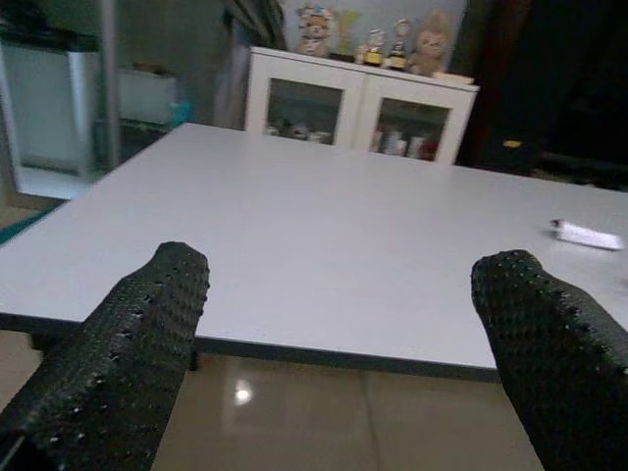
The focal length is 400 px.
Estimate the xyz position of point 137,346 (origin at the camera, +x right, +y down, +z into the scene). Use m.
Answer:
(-0.029, 0.020, 0.067)

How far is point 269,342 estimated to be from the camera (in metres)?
0.298

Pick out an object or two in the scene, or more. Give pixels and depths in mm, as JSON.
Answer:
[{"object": "white scrap", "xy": [587, 236], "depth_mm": 599}]

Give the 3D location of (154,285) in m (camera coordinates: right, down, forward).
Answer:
(-0.031, 0.011, 0.077)

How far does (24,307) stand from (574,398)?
34.7 centimetres

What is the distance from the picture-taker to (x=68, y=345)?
63 mm

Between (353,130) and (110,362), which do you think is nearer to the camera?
(110,362)

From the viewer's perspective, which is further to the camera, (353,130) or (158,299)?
(353,130)

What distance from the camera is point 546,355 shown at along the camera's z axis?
7.4cm

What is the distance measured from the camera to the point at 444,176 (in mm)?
824

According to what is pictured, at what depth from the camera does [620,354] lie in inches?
2.41

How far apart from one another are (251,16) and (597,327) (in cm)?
154.6

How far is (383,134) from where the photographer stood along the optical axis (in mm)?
1369

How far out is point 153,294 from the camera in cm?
7.4

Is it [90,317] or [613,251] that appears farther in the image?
[613,251]

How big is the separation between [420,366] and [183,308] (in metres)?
0.261

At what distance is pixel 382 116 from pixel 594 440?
135.2 centimetres

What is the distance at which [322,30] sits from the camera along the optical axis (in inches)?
53.92
